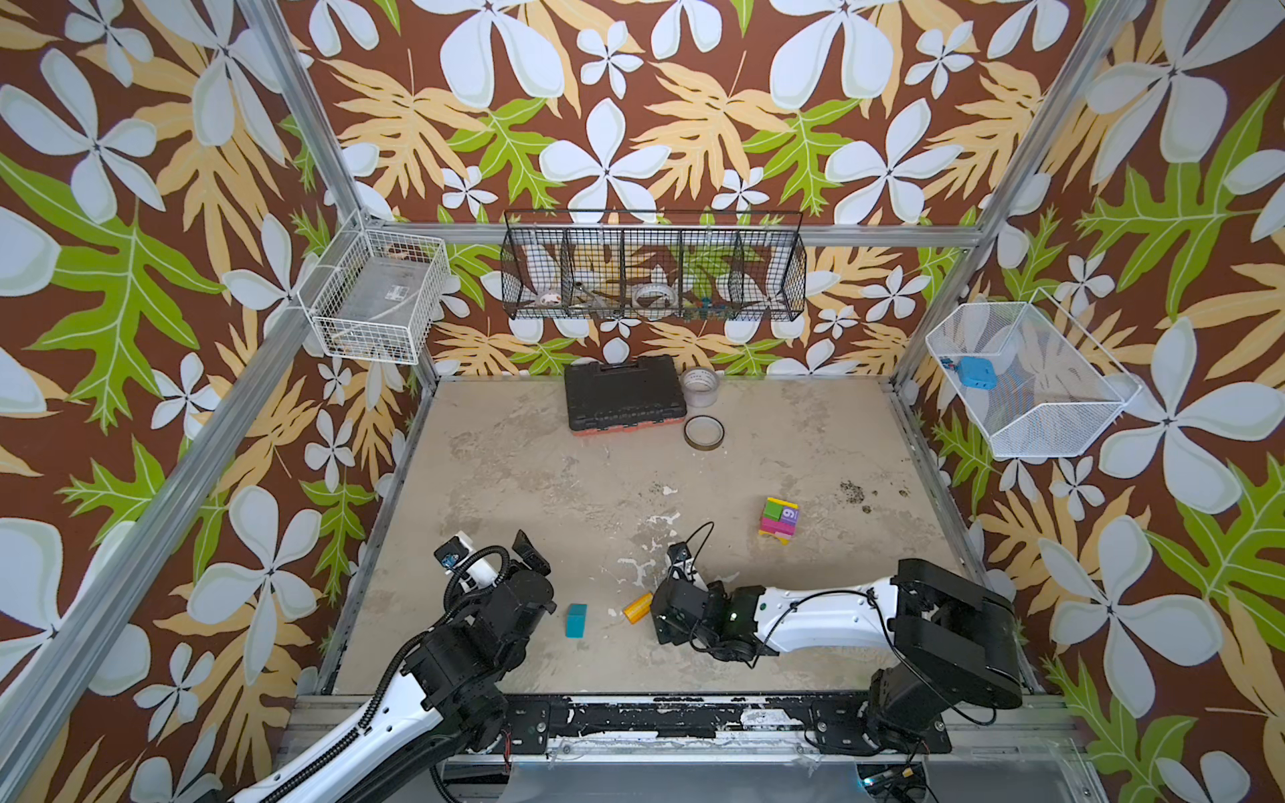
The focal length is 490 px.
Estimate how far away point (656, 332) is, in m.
1.16
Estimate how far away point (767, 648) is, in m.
0.60
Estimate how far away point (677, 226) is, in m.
0.94
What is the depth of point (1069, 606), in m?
0.76
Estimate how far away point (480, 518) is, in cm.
98.8
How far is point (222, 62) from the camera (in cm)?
64.7
